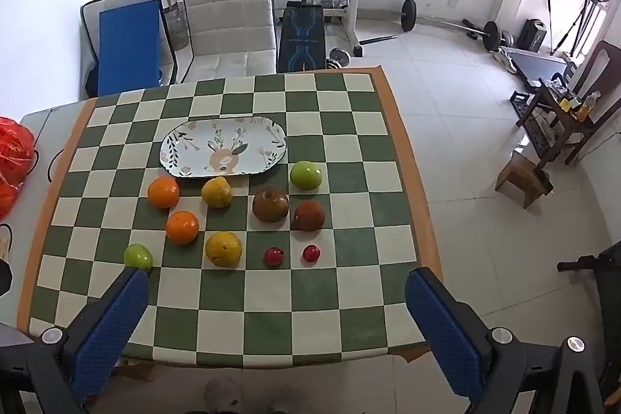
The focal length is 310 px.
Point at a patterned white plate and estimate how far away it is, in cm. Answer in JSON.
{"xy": [235, 145], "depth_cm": 65.2}
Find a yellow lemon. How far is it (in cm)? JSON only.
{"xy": [222, 248], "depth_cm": 47.7}
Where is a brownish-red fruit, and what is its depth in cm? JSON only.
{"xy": [269, 205], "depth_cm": 52.5}
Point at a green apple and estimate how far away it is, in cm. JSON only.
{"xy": [305, 174], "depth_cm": 56.2}
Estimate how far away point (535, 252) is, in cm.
114.8
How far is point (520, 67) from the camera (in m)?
1.870
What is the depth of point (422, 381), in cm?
90.1
